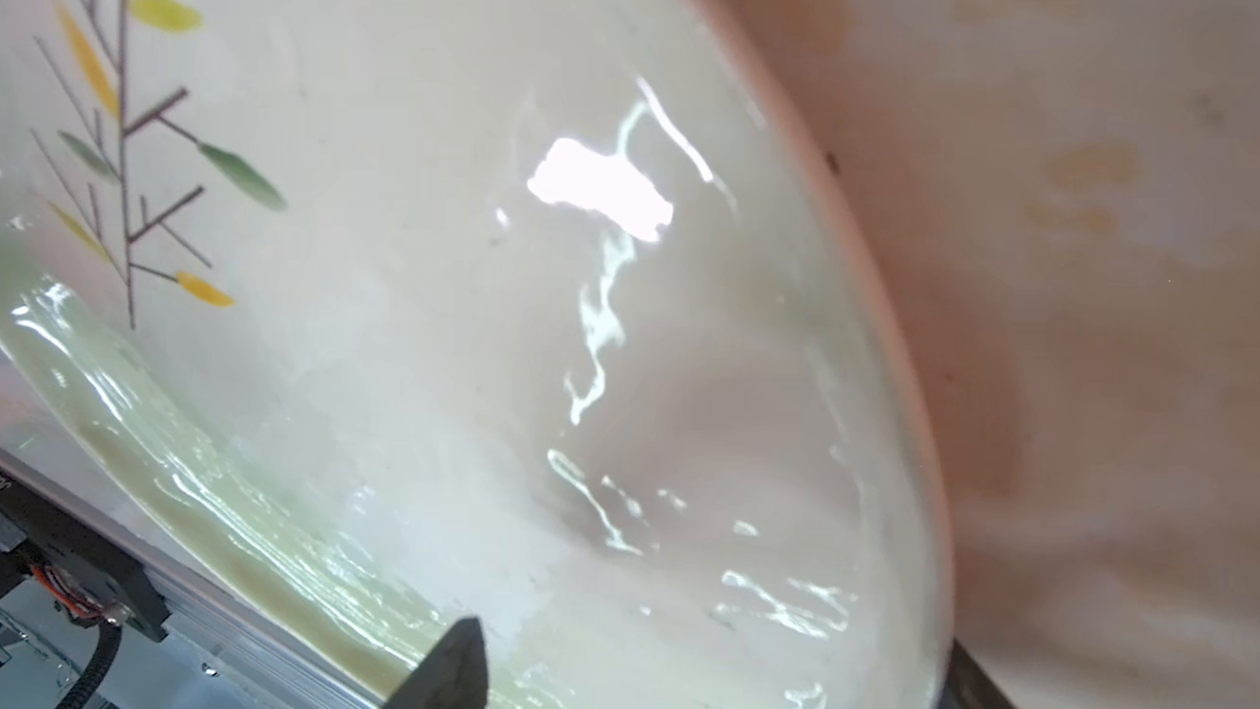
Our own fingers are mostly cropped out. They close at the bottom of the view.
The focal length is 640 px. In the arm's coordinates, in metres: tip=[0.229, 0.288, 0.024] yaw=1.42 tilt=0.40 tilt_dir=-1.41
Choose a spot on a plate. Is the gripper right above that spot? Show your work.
Plate: pixel (305, 113)
Where the gripper would land: (713, 594)
Error right in the picture ≈ -0.047 m
Error up in the picture ≈ 0.072 m
Picture right, in the arm's axes = (cos(yaw), sin(yaw)) = (cos(1.42), sin(1.42)) = (0.150, 0.989)
Picture up, in the arm's axes = (-sin(yaw), cos(yaw)) = (-0.989, 0.150)
Move = error right × picture right + error up × picture up = -0.047 × (0.150, 0.989) + 0.072 × (-0.989, 0.150) = (-0.078, -0.036) m
New position = tip + move = (0.229, 0.288) + (-0.078, -0.036) = (0.151, 0.252) m
Length of the move = √((-0.078)² + (-0.036)²) = 0.086 m
Lined up (within 0.02 m)? 0.086 ≥ 0.02, so no
